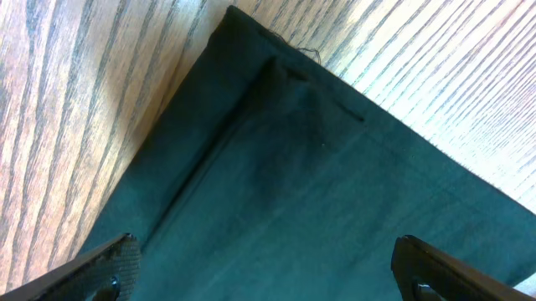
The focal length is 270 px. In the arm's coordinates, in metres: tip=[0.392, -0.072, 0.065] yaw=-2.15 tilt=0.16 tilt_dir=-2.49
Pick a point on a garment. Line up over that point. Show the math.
Garment: pixel (280, 181)
Where the gripper would land: (248, 154)
Offset right in the image ≈ 0.019 m
Offset up in the image ≈ -0.020 m
Image right, in the arm's axes = (cos(yaw), sin(yaw)) = (cos(-2.15), sin(-2.15)) = (-0.547, -0.837)
Image up, in the arm's axes = (-sin(yaw), cos(yaw)) = (0.837, -0.547)
Move = offset right × image right + offset up × image up = 0.019 × (-0.547, -0.837) + (-0.020) × (0.837, -0.547) = (-0.027, -0.005) m
New position = tip + move = (0.392, -0.072) + (-0.027, -0.005) = (0.365, -0.077) m
Distance to move = √((-0.027)² + (-0.005)²) = 0.027 m
Already lined up (within 0.02 m)? 0.027 ≥ 0.02, so no
